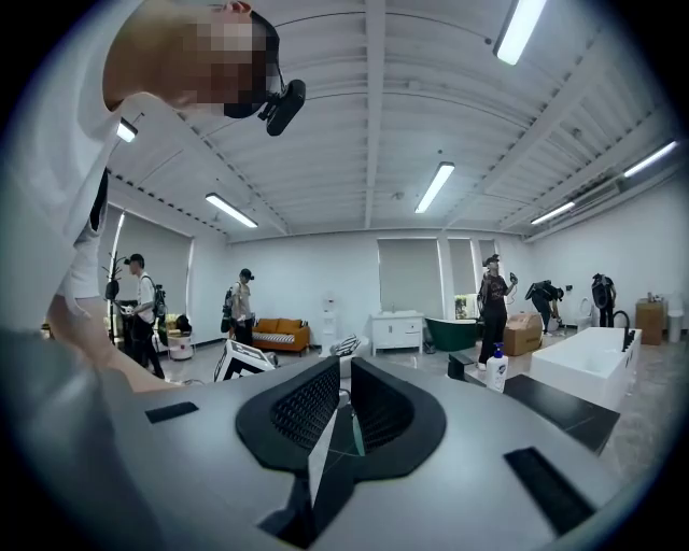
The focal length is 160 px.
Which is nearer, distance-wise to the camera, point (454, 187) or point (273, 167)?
point (273, 167)

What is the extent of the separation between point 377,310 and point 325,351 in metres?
1.396

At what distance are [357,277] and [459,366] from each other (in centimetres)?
319.2

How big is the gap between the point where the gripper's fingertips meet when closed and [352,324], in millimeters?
3486

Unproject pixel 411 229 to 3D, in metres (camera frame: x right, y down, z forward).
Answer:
(1.590, -1.160, 3.677)

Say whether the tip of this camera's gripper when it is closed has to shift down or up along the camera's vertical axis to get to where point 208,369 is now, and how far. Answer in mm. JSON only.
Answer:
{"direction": "down", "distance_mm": 1413}

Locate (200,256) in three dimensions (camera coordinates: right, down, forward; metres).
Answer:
(-3.405, -0.502, 3.077)

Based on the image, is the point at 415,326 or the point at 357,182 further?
the point at 415,326

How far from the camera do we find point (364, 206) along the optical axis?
2.970 m

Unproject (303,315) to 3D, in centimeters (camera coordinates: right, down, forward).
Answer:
(-96.0, 85.7, 356.1)

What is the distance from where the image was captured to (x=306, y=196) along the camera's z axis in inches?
102.42

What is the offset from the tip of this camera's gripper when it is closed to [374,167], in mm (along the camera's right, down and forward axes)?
(357, -1414, 1658)

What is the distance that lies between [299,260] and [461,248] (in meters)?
4.033

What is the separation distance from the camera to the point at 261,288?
3707 mm

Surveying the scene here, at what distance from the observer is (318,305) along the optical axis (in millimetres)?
3568

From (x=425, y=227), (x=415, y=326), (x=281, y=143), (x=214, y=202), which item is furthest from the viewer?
(x=425, y=227)

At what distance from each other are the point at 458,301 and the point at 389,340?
84.62 inches

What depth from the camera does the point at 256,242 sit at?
3.855 meters

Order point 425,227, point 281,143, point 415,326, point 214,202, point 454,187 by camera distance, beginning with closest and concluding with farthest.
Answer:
point 281,143
point 214,202
point 454,187
point 415,326
point 425,227

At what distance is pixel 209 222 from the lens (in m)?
3.062

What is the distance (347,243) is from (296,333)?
7.298 feet

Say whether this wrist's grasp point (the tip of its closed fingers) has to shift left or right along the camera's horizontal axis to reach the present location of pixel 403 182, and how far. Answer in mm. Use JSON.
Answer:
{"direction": "right", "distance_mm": 910}

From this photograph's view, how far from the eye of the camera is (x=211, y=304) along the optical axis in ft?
10.949

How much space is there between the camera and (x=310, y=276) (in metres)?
3.656

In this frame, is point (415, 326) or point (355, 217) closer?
point (415, 326)

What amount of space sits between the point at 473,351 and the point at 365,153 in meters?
3.786

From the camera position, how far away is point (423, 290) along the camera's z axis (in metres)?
3.554
